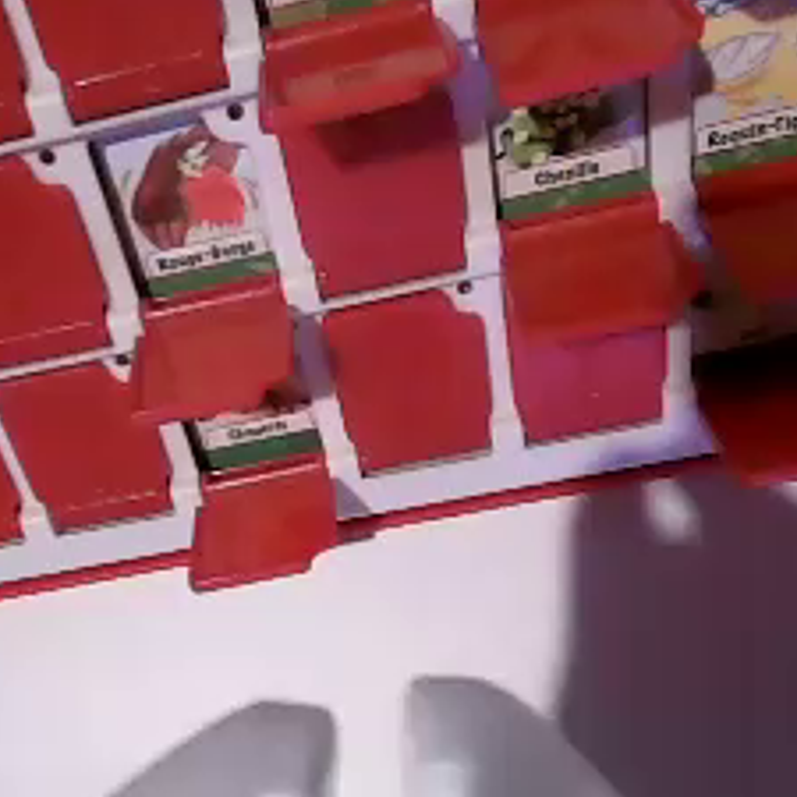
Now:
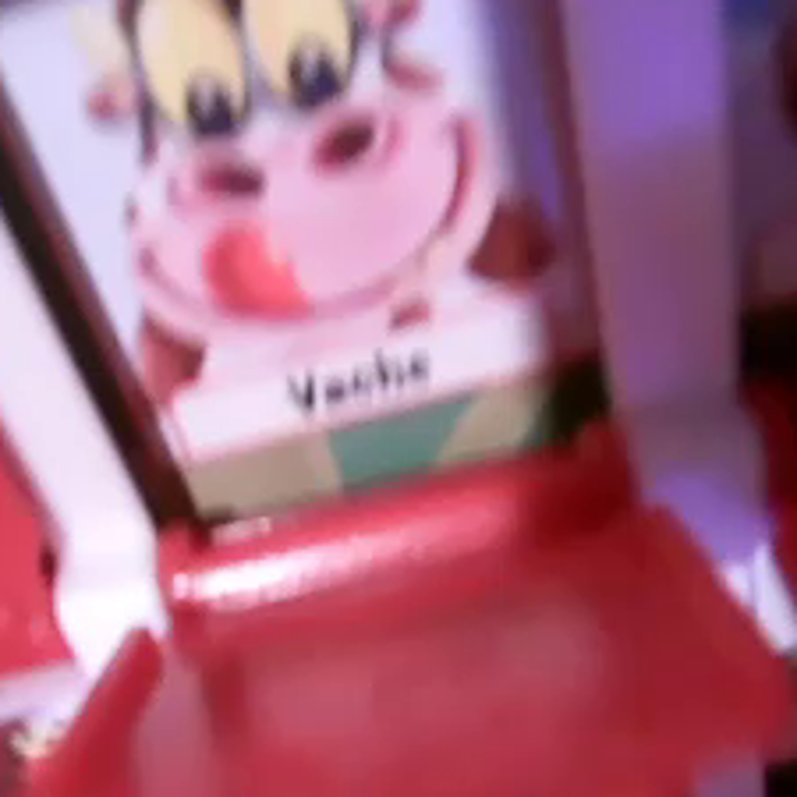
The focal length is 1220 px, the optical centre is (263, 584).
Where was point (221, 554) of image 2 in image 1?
[283, 38]
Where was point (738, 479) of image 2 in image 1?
[466, 19]
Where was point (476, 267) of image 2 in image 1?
out of view
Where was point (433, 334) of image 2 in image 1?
out of view
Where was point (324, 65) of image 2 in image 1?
out of view
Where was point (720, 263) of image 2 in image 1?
out of view
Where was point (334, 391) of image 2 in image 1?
out of view
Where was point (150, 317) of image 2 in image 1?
out of view
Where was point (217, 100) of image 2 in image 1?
out of view
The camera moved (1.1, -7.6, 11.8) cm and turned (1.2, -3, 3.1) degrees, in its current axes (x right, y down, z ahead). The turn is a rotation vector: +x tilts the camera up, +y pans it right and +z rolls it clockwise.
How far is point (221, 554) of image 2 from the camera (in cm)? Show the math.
Match in image 1: (283, 38)
Lens distortion: small
Without the rotation = (283, 38) rotated by (-1.2, 3, -3.1) degrees = (318, 66)
Shift in y = 66 - 554 = -488 px
Pixels from centre = 66 - 584 = -518 px
Depth = (focal length × move down - pixels from centre × move ahead) / shift = (1220 × (-7.6) - (-518) × 11.8) / (-488) = (-9272 - (-6112.4)) / (-488) = -3159.6 / (-488) = 6.5 cm
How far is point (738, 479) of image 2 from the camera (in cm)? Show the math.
Match in image 1: (466, 19)
Lens distortion: small
Without the rotation = (466, 19) rotated by (-1.2, 3, -3.1) degrees = (500, 33)
Shift in y = 33 - 479 = -446 px
Pixels from centre = 33 - 584 = -551 px
Depth = (focal length × move down - pixels from centre × move ahead) / shift = (1220 × (-7.6) - (-551) × 11.8) / (-446) = (-9272 - (-6501.8)) / (-446) = -2770.2 / (-446) = 6.2 cm
